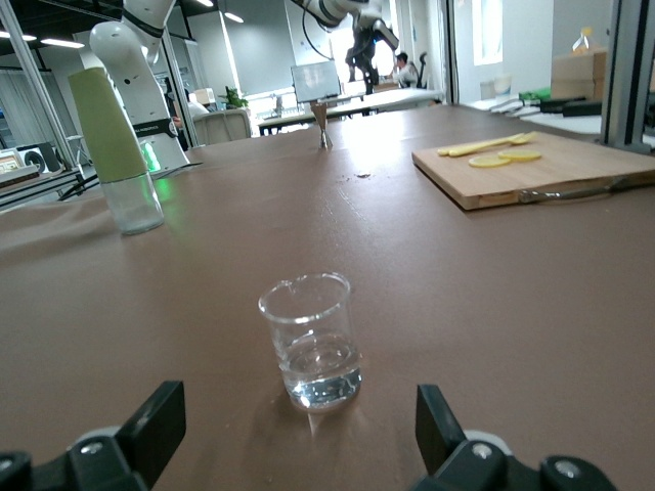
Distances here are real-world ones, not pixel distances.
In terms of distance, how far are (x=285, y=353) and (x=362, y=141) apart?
0.96 metres

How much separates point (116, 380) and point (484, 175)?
0.46 m

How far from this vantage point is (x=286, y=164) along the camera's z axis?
3.149 ft

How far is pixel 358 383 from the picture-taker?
22.0 centimetres

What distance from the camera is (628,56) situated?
53.1 centimetres

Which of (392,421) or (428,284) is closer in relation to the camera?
(392,421)

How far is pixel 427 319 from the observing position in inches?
10.65

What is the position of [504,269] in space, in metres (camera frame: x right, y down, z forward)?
(0.139, 0.018, 0.316)

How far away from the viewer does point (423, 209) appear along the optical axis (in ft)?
1.59

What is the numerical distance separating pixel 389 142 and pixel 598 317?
2.700 feet

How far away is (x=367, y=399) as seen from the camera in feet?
0.69

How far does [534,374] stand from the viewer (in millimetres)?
207

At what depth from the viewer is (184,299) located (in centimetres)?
36.2

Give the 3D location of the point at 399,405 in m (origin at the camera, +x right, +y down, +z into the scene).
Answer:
(0.036, 0.082, 0.204)

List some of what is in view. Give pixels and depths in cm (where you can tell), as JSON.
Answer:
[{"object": "wooden cutting board", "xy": [532, 169], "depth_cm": 50.6}, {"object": "small clear glass beaker", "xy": [312, 343]}, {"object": "green-sleeved bottle", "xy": [113, 153], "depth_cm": 56.2}]

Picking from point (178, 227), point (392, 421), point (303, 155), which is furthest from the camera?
point (303, 155)

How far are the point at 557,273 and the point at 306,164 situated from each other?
690 mm

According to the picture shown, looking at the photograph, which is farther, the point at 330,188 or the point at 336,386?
the point at 330,188
